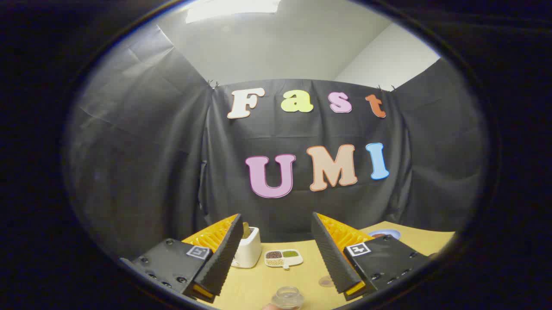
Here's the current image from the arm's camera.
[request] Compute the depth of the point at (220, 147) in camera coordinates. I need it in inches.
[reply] around 34.6 inches
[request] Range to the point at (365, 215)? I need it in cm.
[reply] around 85.3 centimetres
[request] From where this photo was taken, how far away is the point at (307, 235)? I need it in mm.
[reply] around 816 millimetres
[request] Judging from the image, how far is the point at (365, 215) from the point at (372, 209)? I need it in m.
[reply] around 0.077 metres
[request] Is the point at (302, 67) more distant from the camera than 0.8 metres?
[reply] yes
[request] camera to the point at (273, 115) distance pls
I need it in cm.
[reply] around 94.8 centimetres
